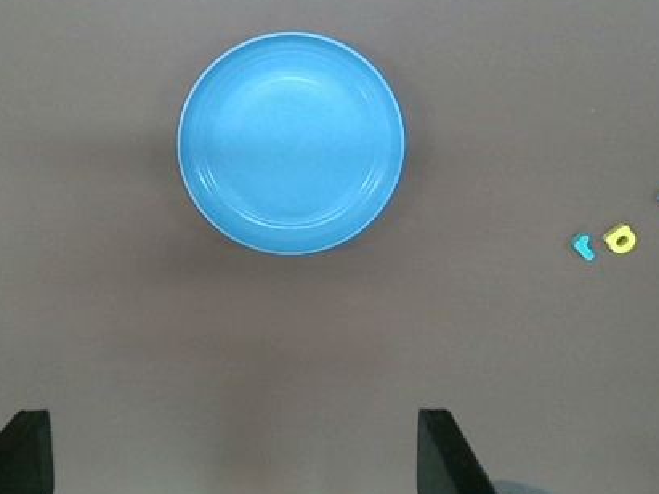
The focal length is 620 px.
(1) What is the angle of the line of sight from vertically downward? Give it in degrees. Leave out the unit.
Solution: 22
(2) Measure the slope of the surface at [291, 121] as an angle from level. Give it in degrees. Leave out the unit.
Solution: 0
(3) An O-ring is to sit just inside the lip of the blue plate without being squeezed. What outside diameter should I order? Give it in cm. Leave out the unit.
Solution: 18.5
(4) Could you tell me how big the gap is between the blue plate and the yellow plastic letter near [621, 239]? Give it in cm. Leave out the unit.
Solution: 21.4
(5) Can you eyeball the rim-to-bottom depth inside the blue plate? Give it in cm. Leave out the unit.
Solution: 1.8
